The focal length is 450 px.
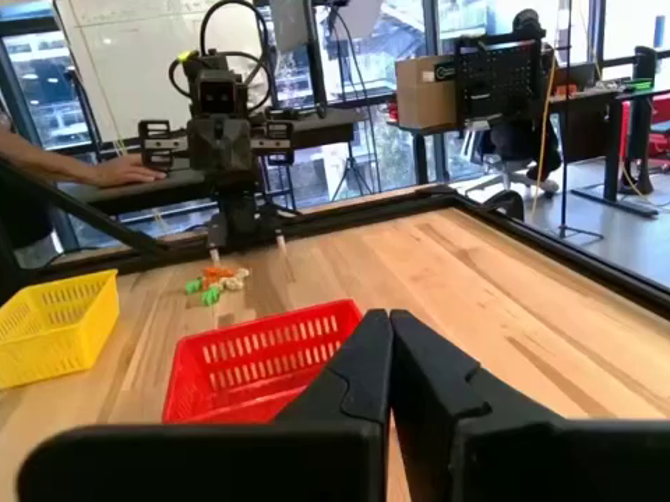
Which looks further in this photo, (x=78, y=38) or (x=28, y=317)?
(x=78, y=38)

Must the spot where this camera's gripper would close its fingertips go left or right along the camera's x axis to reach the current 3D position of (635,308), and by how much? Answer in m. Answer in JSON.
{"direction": "right", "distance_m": 0.275}

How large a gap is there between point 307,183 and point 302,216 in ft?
9.186

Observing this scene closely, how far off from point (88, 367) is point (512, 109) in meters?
2.423

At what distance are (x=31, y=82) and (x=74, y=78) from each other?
54.4 cm

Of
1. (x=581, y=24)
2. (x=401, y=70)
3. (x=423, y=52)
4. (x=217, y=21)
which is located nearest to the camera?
(x=401, y=70)

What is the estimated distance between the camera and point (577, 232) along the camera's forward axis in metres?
2.790

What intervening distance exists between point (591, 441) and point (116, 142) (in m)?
3.369

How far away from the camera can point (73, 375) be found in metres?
0.462

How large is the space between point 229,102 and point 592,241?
8.720ft

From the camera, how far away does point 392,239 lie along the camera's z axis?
0.701m

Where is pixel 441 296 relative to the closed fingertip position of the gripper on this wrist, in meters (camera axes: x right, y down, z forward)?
(0.106, 0.032, 0.396)

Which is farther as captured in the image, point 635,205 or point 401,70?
point 635,205

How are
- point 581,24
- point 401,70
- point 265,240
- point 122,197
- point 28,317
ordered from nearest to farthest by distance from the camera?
1. point 28,317
2. point 265,240
3. point 122,197
4. point 401,70
5. point 581,24

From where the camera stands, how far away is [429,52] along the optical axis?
353.7cm

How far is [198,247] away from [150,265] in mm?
80

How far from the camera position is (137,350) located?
492 mm

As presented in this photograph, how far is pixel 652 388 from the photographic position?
0.323 m

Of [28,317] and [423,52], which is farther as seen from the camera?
[423,52]

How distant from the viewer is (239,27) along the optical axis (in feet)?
9.945

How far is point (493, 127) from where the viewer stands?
100.80 inches

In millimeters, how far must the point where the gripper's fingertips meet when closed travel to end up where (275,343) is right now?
303

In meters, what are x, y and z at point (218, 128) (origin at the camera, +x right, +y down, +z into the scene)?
(-0.135, -0.142, 0.530)

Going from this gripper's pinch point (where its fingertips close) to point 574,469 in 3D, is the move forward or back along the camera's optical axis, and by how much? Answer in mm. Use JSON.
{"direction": "back", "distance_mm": 74}

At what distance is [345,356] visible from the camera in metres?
0.079

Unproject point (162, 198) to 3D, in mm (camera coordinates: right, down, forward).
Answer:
(-420, -128, 1119)

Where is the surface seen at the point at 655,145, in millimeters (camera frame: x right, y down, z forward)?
(2667, -877, 3635)
